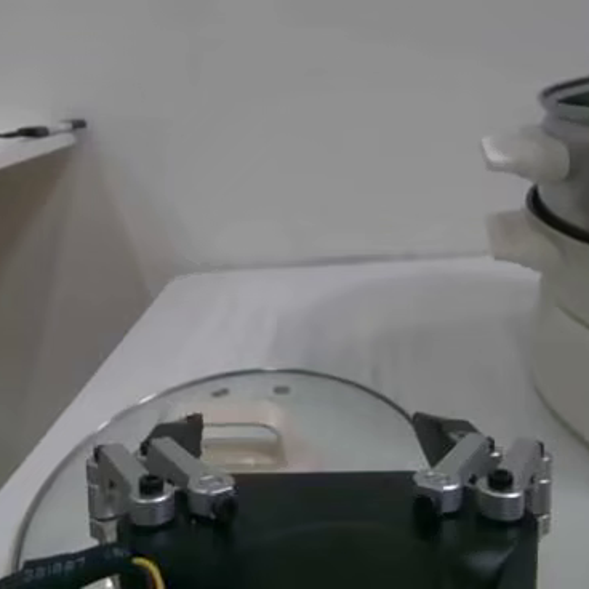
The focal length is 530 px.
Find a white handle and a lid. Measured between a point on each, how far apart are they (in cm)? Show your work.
White handle: at (527, 154), depth ~ 31.6 cm
Lid: at (349, 429), depth ~ 39.8 cm
Offset across the image ~ 21.0 cm
Depth offset = 39.8 - 31.6 = 8.2 cm
Straight-line distance = sqrt(offset across the image**2 + depth offset**2) = sqrt(21.0**2 + 8.2**2) = 22.5 cm
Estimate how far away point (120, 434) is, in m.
0.425
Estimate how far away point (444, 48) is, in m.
0.595
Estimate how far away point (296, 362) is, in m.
0.499
